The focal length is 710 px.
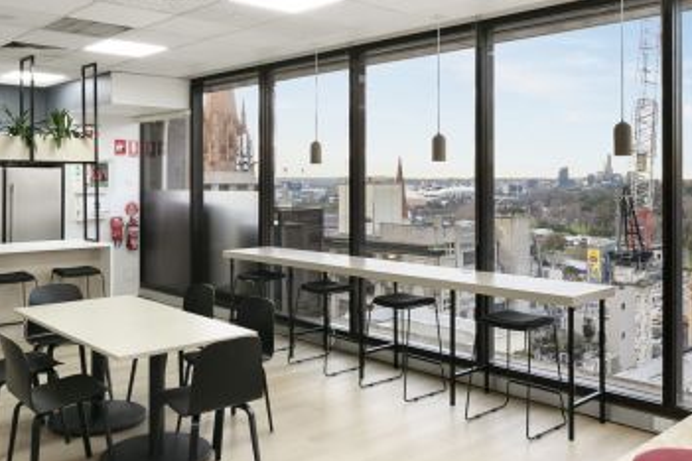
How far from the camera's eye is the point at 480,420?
4.96m

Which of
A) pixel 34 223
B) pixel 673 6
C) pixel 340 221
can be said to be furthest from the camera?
pixel 34 223

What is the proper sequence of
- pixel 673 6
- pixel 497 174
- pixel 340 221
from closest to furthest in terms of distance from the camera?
pixel 673 6 → pixel 497 174 → pixel 340 221

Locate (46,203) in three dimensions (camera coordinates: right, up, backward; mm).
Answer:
(-3649, 348, -8725)

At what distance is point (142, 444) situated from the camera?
4404 millimetres

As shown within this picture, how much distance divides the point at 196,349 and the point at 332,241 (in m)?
3.18

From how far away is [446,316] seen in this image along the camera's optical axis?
239 inches

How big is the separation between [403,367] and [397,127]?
6.97ft

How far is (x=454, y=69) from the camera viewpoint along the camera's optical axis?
19.4ft

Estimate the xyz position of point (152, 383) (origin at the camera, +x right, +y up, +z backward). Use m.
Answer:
(-1.05, -0.82, -3.97)

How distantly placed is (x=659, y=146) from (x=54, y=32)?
4945mm

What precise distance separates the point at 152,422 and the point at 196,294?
1.50 m

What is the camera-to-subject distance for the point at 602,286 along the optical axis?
15.1ft

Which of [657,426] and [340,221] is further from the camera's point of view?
[340,221]

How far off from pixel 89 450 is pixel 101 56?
14.2 ft

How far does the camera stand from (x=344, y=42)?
651 cm

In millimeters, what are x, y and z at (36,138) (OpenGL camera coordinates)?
(-2956, 893, -6795)

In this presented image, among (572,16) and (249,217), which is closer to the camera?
(572,16)

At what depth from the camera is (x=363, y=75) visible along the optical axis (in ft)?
22.0

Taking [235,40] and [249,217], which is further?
[249,217]

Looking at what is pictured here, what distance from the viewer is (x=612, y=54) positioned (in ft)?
16.0

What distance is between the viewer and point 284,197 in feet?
25.2

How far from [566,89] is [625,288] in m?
1.49
